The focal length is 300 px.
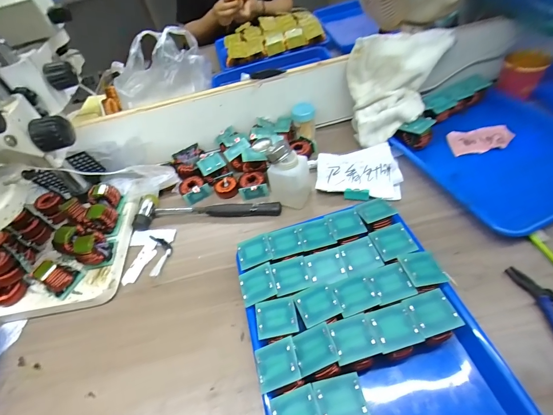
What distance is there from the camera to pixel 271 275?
1.275 feet

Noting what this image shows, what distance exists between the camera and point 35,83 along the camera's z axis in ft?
1.895

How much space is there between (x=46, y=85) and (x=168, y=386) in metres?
0.600

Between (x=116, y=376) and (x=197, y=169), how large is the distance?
1.184 feet

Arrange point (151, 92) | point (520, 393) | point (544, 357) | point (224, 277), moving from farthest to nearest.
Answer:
1. point (151, 92)
2. point (224, 277)
3. point (544, 357)
4. point (520, 393)

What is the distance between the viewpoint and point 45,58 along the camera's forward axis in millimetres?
613

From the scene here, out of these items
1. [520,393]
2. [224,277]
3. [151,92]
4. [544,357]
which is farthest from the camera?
[151,92]

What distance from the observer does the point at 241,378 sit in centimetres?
36.5

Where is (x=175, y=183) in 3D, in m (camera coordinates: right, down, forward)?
(-0.204, -0.048, 0.614)

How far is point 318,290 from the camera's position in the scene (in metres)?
0.370

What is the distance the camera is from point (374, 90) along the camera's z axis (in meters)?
0.573

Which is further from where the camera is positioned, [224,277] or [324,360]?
[224,277]

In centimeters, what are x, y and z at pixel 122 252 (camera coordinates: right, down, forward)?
(-26.1, 7.7, 51.3)

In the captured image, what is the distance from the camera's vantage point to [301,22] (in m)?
0.972

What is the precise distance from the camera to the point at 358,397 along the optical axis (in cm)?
29.3

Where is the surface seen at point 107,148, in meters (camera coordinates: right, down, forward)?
(-0.349, -0.122, 0.623)

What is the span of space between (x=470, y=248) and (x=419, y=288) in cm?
11.6

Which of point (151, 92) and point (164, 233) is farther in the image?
point (151, 92)

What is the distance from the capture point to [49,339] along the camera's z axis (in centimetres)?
44.6

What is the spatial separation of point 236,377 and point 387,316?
0.640 feet

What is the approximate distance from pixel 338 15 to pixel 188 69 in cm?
68.6

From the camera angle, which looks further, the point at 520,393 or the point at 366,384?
the point at 366,384

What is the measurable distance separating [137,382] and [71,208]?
1.046 feet
